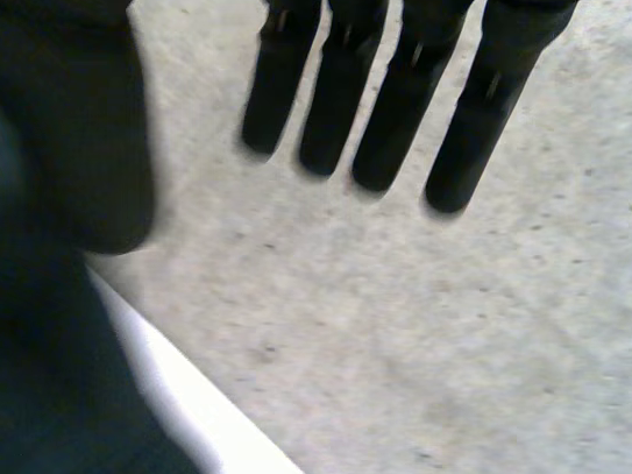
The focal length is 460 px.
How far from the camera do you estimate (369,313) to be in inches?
20.24

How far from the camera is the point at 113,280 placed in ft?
1.85

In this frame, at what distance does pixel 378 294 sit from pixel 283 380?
0.15m

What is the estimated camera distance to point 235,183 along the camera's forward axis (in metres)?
0.54

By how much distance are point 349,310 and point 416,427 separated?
0.14 meters

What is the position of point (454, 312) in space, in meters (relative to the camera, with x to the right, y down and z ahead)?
(0.148, 0.081, 0.501)

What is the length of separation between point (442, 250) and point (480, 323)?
85 millimetres

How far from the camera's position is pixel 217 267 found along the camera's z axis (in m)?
0.54

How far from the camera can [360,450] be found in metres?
0.51

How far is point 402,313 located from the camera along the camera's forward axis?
1.670ft

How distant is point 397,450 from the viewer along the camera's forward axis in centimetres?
50.5

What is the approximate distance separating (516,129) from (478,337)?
8.78 inches

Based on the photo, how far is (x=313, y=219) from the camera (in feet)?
1.73

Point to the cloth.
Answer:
(2, 400)

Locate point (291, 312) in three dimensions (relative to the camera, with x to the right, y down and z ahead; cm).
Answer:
(-2.8, 8.7, 52.7)
